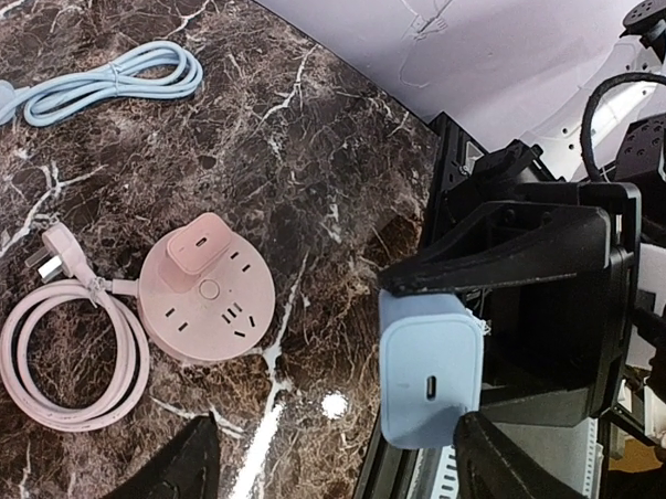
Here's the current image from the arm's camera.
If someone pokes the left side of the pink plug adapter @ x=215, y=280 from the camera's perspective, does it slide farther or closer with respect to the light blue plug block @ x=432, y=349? Closer
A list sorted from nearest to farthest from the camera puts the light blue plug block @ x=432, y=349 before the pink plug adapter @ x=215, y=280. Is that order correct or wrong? Correct
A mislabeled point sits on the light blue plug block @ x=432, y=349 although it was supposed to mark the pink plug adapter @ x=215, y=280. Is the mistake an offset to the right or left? Right
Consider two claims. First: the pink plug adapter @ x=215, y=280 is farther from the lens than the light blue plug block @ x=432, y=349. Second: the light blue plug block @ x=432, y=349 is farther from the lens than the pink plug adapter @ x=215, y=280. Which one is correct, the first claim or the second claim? The first claim
